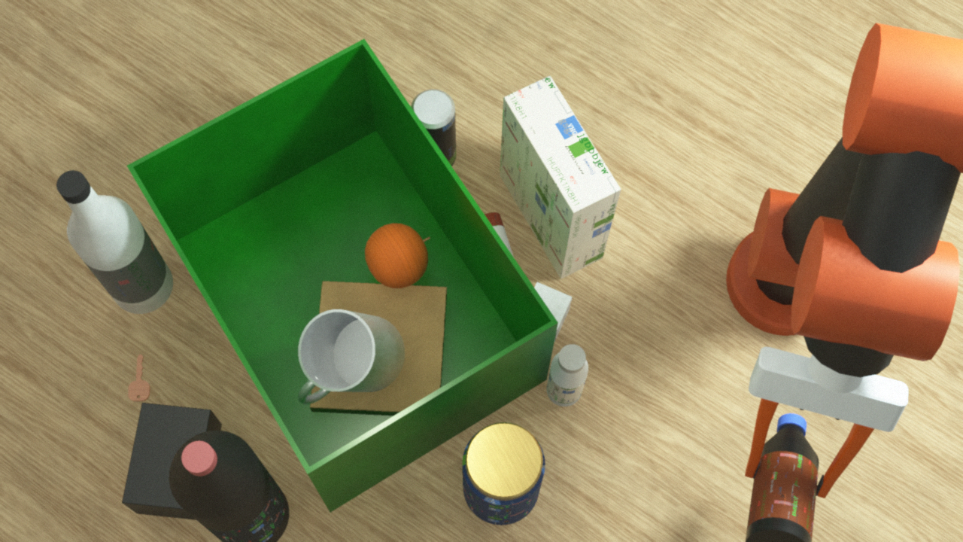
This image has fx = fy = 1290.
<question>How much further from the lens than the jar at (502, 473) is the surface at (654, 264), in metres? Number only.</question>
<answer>0.25</answer>
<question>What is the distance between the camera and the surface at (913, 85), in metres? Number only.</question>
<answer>1.00</answer>
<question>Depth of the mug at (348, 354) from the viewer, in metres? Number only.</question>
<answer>1.52</answer>
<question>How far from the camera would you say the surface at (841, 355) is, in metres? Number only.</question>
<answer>1.12</answer>
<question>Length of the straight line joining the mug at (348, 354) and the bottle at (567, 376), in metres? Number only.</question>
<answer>0.27</answer>
